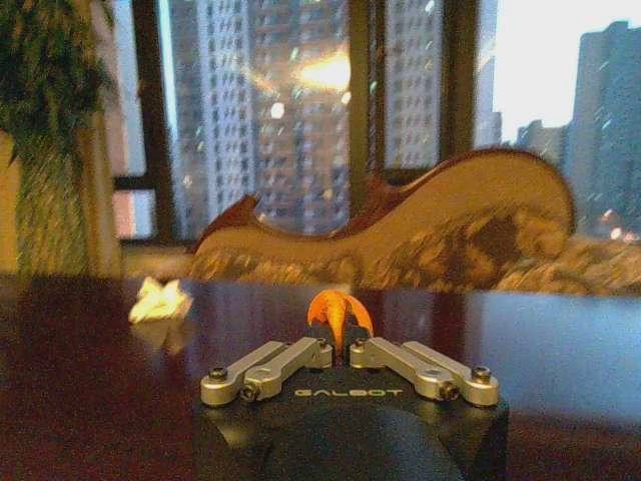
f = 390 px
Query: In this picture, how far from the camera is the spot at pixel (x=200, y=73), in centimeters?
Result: 248.1
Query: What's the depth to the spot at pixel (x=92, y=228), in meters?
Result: 2.449
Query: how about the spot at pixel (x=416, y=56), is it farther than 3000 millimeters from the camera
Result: No.
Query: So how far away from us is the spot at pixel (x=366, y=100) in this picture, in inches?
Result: 91.3
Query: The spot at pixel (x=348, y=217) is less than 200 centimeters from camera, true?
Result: No.
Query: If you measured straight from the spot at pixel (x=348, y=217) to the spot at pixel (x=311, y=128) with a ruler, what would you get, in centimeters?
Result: 59.3
